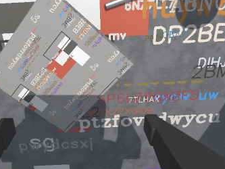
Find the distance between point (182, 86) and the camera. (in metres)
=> about 0.193 m
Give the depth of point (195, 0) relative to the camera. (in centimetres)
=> about 15.9 cm
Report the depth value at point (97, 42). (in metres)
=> about 0.137 m
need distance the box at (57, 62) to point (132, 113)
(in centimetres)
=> about 10.1 cm
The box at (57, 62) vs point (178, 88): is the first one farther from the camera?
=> nope
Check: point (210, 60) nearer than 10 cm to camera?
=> nope
